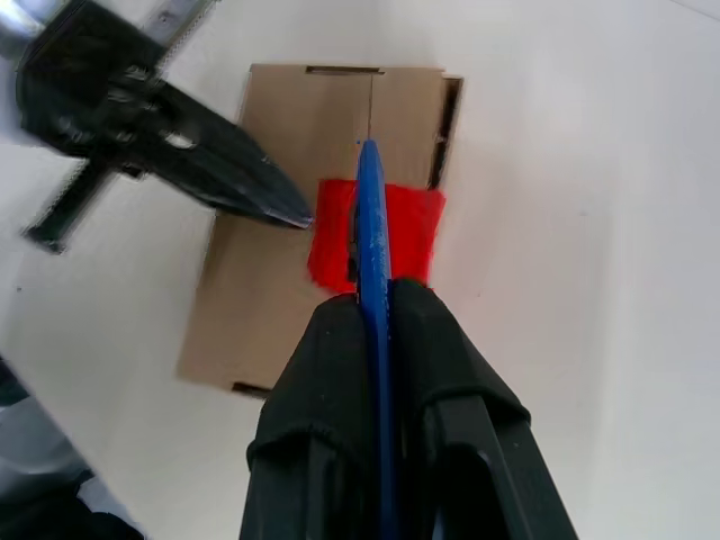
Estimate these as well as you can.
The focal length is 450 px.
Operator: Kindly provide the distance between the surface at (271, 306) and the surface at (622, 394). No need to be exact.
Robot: 17cm
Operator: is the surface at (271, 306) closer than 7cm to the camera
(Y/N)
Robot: N
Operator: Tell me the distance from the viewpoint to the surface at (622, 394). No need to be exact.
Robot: 21cm
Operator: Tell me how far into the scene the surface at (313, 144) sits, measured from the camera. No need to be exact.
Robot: 18cm
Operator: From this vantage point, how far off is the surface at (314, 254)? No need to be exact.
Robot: 17cm
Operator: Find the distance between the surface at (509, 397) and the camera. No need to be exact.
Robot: 6cm
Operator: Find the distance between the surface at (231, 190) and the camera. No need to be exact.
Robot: 15cm
